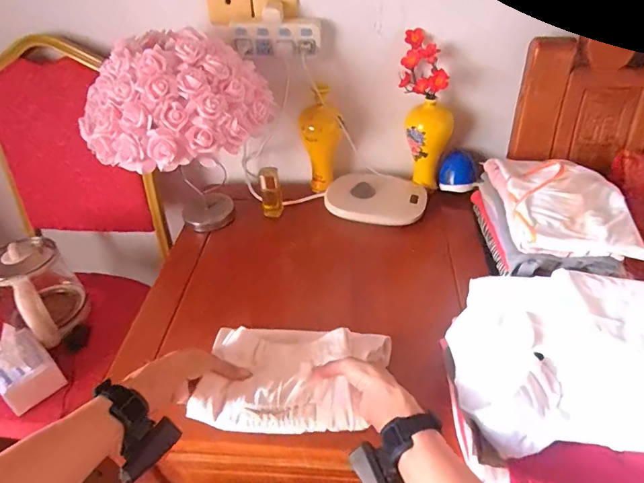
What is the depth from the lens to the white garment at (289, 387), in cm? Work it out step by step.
Opposite edges: (211, 351), (391, 351)
True size parallel to the image plane ≈ 25.3 cm
Size in the image = 391 - 211 = 180 px
Focal length ≈ 430 px
Depth = focal length * true size / size in the image = 430 * 25.3 / 180 = 60.4 cm
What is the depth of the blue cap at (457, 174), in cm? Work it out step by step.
Opposite edges: (457, 149), (457, 193)
True size parallel to the image plane ≈ 9.9 cm
Size in the image = 193 - 149 = 44 px
Depth = focal length * true size / size in the image = 430 * 9.9 / 44 = 96.8 cm
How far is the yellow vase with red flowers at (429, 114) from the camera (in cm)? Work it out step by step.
Opposite edges: (416, 28), (434, 189)
True size parallel to the image plane ≈ 34.9 cm
Size in the image = sqrt((434 - 416)^2 + (189 - 28)^2) = 162 px
Depth = focal length * true size / size in the image = 430 * 34.9 / 162 = 92.6 cm
